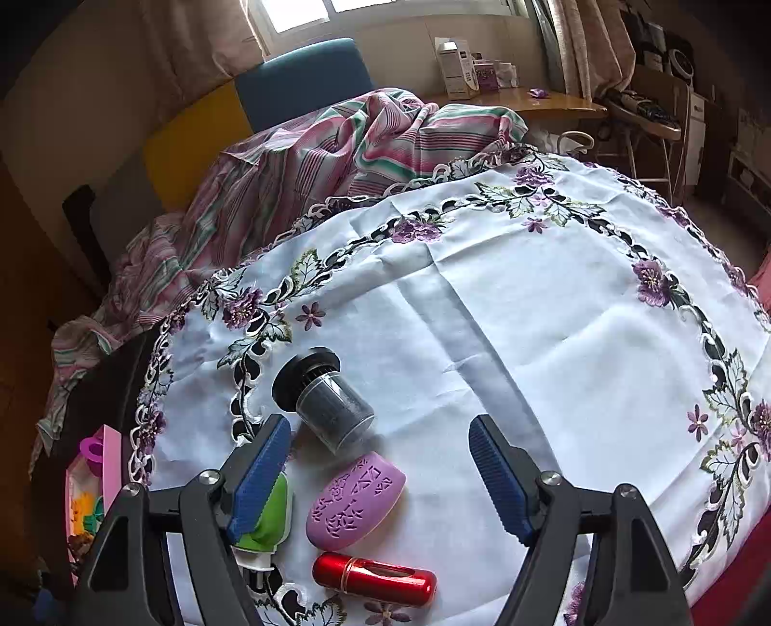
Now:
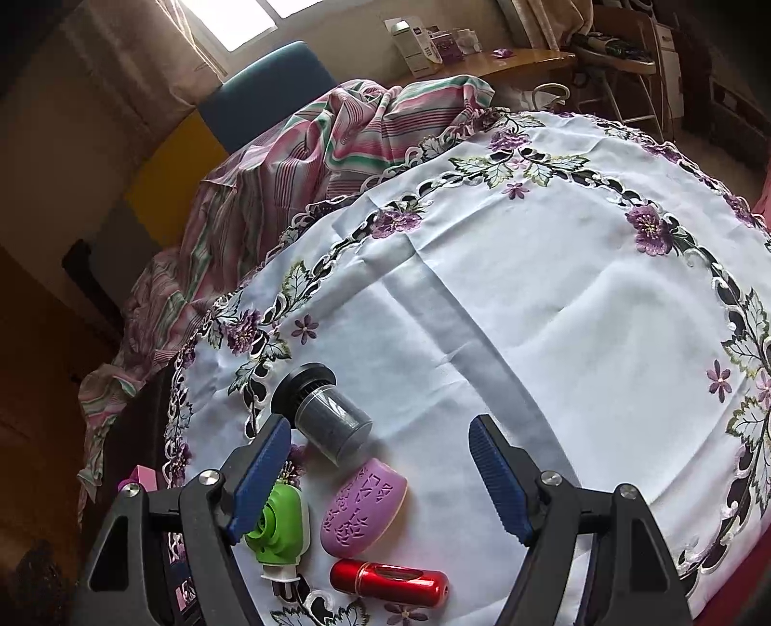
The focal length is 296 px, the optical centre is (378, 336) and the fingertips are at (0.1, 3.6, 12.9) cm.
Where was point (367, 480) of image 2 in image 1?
[367, 472]
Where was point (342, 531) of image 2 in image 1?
[334, 522]
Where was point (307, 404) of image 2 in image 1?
[313, 387]
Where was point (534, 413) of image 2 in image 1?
[534, 427]
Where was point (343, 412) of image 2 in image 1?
[349, 401]
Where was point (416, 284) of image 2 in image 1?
[431, 293]
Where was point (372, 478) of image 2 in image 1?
[372, 470]
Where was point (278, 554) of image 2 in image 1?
[257, 540]
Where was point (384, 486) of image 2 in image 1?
[384, 479]
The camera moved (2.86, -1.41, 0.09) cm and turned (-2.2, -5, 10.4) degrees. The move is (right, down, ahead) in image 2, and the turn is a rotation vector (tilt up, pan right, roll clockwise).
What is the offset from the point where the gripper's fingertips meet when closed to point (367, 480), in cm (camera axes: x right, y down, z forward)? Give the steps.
Match in image 1: (367, 472)
Lens distortion: small
With the camera's turn undone = (367, 472) rotated by (2.2, 5, -10.4) degrees = (416, 456)
Shift in x = 416 - 367 = 49 px
Pixels from centre = 416 - 378 = 38 px
Depth = (focal length * move right - pixels from centre * move ahead) / shift = (296 * 2.86 - 38 * 0.09) / 49 = (846.56 - 3.42) / 49 = 843.14 / 49 = 17.2 cm
Right of the camera ~ -0.7 cm
Down from the camera ~ 9.2 cm
From the fingertips = (right, down, depth) - fingertips = (-0.7, 9.2, 17.2) - (0.1, 3.6, 12.9) = (-0.8, 5.6, 4.3) cm
Would closing now pinch that exact spot? no
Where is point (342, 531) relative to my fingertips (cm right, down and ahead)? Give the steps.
Match in image 1: (334, 522)
Lens distortion: too large to triangulate
Depth by eye ~ 15.0 cm
Right of the camera ~ -2.2 cm
Down from the camera ~ 11.8 cm
From the fingertips = (right, down, depth) - fingertips = (-2.2, 11.8, 15.0) - (0.1, 3.6, 12.9) = (-2.3, 8.2, 2.1) cm
Would closing now pinch that exact spot? no
